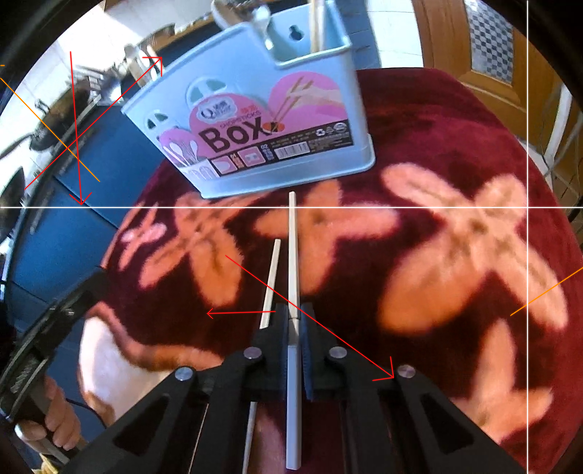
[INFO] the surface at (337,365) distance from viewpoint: 0.07 m
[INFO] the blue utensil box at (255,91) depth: 0.12 m
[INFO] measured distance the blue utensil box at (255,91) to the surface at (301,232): 0.10 m
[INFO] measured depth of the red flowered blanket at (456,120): 0.16 m
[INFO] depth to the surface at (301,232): 0.16 m
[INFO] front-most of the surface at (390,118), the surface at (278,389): the surface at (278,389)
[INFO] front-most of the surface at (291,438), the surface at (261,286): the surface at (291,438)
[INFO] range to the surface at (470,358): 0.08 m
